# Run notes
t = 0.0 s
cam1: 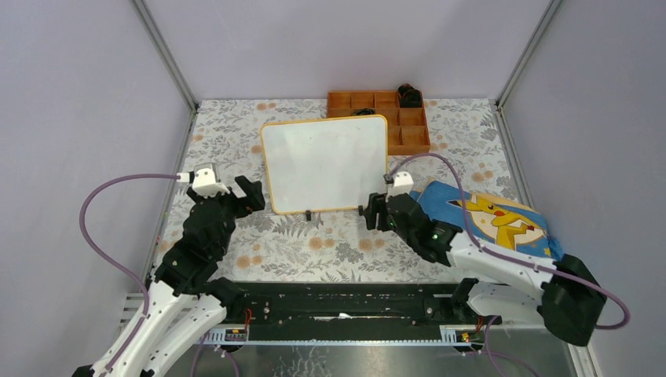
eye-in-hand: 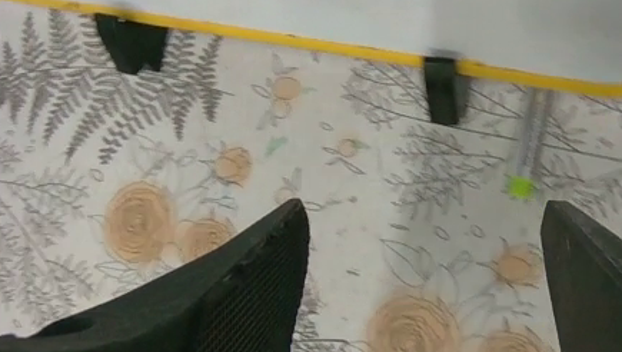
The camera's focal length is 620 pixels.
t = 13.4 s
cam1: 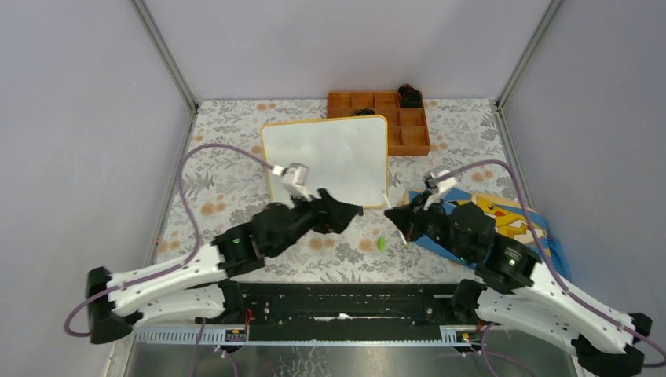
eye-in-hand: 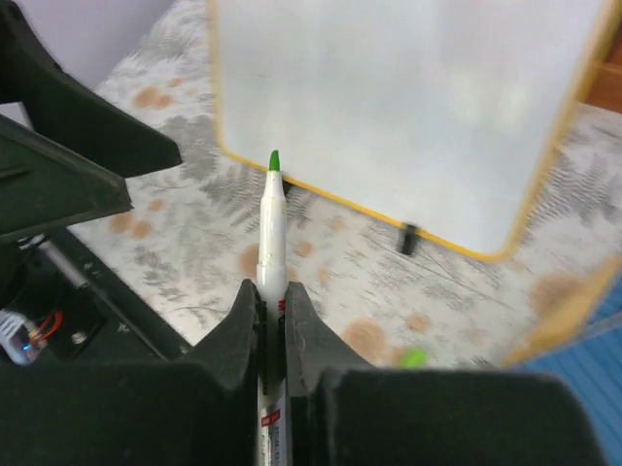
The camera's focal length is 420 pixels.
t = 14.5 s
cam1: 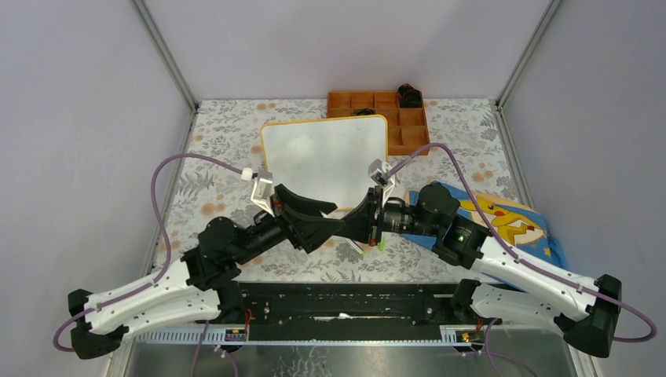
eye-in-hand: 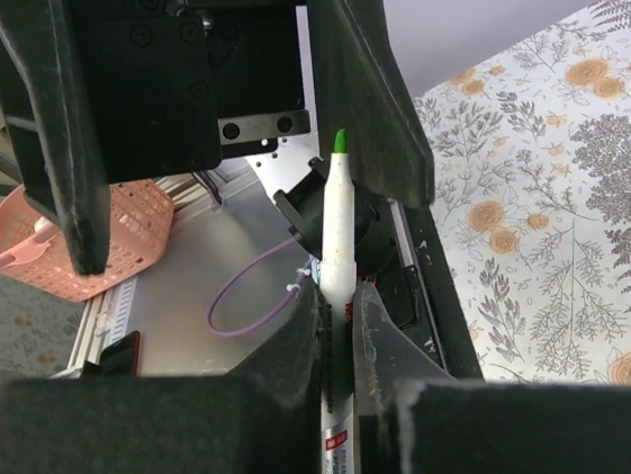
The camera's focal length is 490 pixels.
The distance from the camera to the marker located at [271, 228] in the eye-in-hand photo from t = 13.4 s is 0.127 m.
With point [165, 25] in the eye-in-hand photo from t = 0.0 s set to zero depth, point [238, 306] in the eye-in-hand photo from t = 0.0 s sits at -0.197 m.
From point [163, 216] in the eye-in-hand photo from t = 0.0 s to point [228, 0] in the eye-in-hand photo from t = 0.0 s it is 0.110 m.
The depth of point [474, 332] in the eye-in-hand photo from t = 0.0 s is 0.246 m.
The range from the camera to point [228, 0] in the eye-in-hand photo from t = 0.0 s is 0.264 m.
